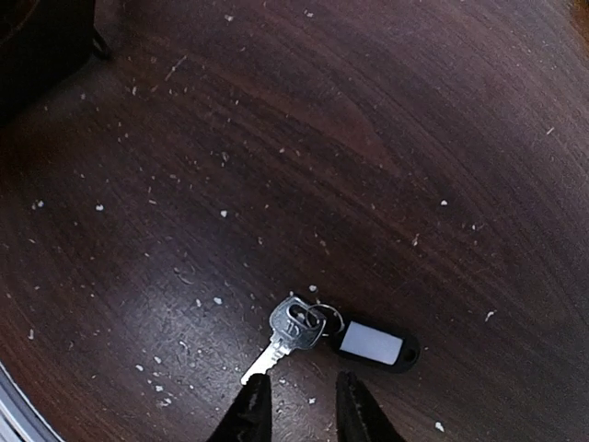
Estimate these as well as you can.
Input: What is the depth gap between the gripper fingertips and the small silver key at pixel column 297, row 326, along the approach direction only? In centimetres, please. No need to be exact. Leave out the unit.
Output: 5
